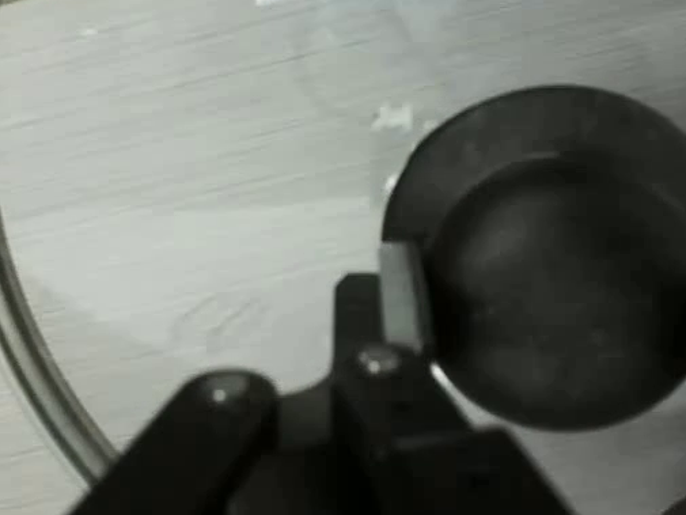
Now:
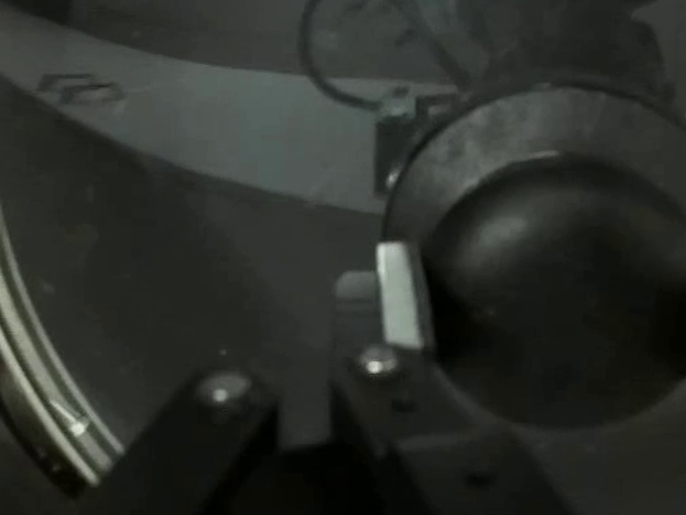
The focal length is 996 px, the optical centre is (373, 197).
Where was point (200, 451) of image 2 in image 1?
on the gripper
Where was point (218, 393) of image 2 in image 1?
on the gripper
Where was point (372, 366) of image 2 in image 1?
on the gripper
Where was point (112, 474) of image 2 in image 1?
on the gripper
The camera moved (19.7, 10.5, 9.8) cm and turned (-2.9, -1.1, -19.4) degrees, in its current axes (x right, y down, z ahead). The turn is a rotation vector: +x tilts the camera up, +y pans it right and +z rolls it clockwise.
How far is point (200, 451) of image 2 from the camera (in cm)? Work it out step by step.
Match in image 1: it moves with the camera, so can't triangulate
Depth by eye ~ 10.7 cm
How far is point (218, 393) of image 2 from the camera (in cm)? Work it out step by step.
Match in image 1: it moves with the camera, so can't triangulate
Depth by eye ~ 11.6 cm
